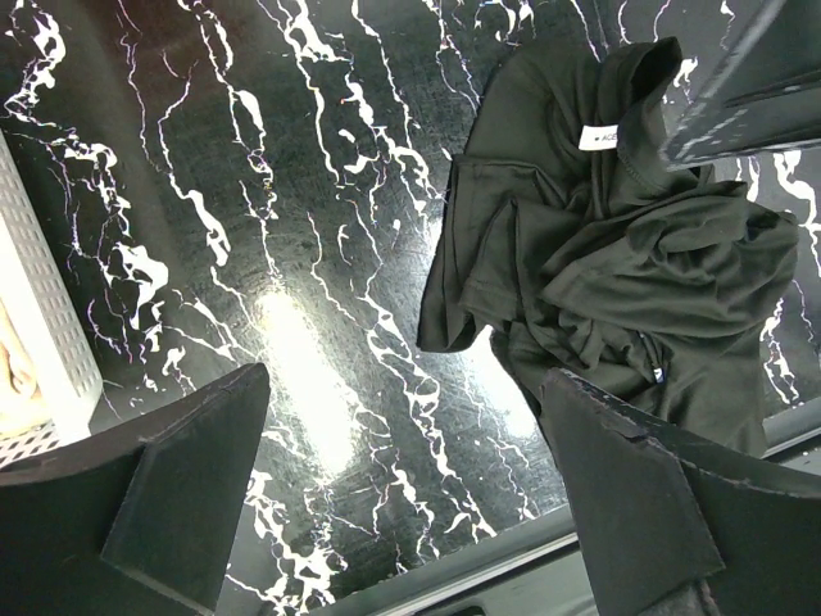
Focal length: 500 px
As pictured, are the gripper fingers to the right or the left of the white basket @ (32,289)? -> right
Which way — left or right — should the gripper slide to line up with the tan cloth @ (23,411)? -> left
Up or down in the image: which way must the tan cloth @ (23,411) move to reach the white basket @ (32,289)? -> up
